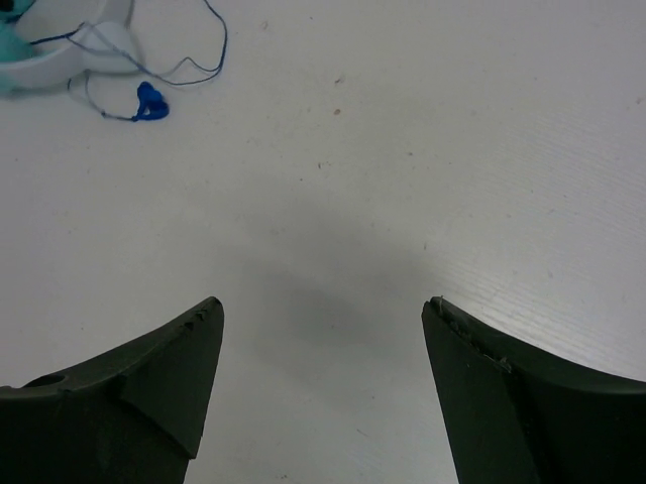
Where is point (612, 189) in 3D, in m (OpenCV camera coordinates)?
(0.200, -0.039, 0.276)

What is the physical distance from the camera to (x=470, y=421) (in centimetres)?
10.2

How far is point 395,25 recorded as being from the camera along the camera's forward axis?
324 mm

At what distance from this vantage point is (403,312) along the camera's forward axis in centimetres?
29.8

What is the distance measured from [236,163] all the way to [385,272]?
0.156 meters

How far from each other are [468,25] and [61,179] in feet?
1.277

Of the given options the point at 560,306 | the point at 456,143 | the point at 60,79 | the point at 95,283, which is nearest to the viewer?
the point at 560,306

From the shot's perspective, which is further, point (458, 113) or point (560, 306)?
point (458, 113)

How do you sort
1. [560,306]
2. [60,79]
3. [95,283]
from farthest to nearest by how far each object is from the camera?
[60,79] → [95,283] → [560,306]

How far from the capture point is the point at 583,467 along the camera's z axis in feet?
0.199

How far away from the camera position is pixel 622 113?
0.281 meters

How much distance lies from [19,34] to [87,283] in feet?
0.898

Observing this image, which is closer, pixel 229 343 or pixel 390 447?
pixel 390 447

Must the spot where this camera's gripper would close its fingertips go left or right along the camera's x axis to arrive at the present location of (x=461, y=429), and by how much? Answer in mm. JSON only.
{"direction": "right", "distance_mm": 39}

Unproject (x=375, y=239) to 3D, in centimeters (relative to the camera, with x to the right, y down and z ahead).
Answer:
(3.7, -0.4, 30.8)

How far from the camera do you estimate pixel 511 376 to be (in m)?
0.079

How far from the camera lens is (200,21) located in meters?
0.363

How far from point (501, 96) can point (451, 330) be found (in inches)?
9.79

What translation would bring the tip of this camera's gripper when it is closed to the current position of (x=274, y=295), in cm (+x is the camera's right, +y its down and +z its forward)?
(-4.1, 1.8, 17.1)

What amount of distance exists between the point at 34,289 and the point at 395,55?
0.387m

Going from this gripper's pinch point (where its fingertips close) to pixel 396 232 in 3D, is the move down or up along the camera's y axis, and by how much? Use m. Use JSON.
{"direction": "up", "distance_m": 0.033}

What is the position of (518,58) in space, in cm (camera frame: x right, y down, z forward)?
(14.5, -14.2, 30.0)

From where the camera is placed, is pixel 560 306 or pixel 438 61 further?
pixel 438 61

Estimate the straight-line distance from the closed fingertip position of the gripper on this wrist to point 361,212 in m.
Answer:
0.173

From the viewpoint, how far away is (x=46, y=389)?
0.066 meters

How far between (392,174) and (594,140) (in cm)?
14.6

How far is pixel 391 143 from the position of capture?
0.314 m
